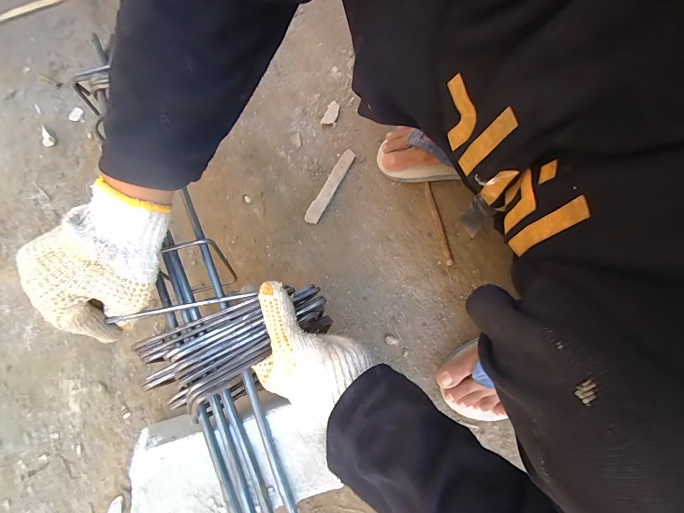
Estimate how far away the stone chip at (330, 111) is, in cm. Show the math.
Endpoints: (335, 101), (323, 125)
True size ≈ 4.9 cm
Apparent size = √((335 - 323)² + (125 - 101)²) = 27 px
Focal length ≈ 330 px
Depth = focal length × true size / apparent size = 330 × 4.9 / 27 = 59.9 cm
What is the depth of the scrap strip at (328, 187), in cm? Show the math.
Endpoints: (352, 151), (307, 223)
True size ≈ 14.2 cm
Apparent size = √((352 - 307)² + (223 - 151)²) = 85 px
Depth = focal length × true size / apparent size = 330 × 14.2 / 85 = 55.1 cm
